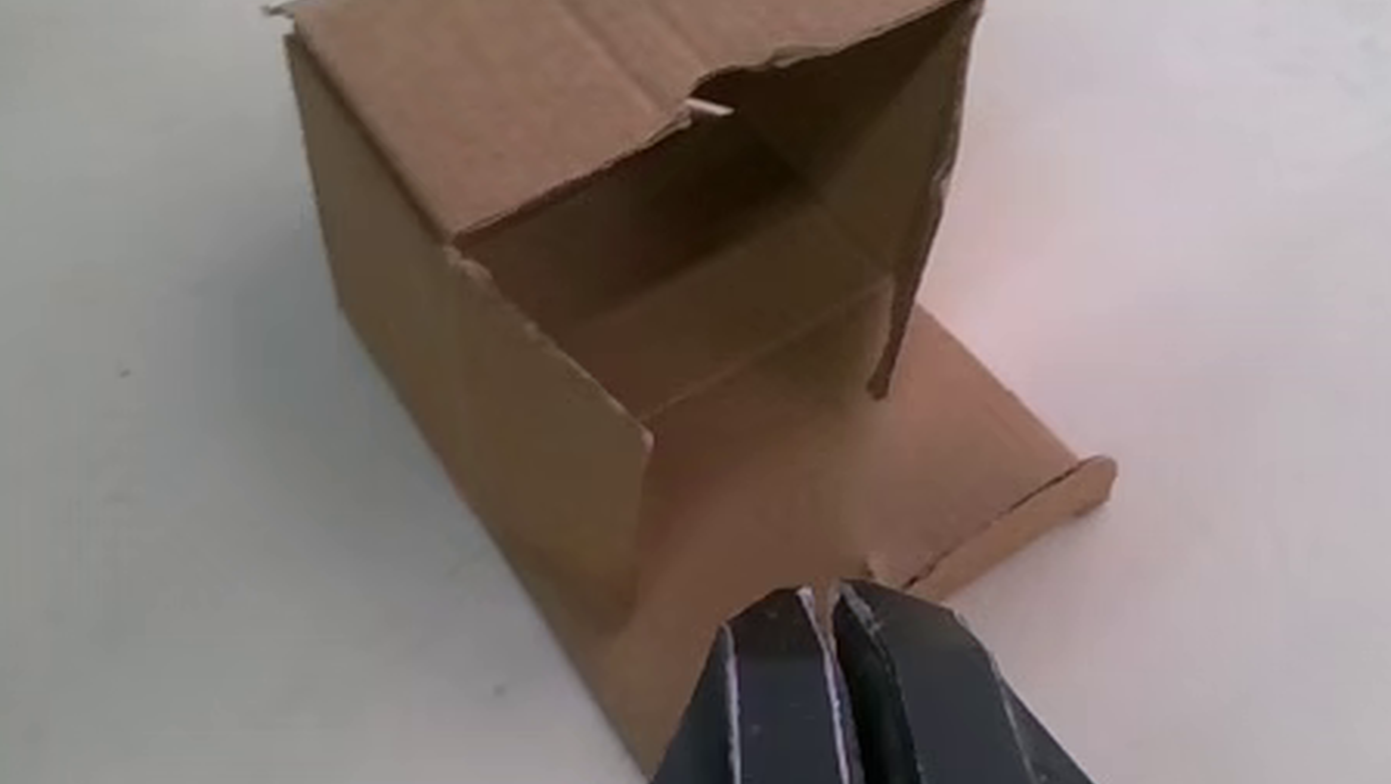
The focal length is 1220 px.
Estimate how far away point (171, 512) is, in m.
0.233
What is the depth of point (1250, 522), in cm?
21.6
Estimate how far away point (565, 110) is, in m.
0.185
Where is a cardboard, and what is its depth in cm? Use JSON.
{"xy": [633, 131], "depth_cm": 18.1}
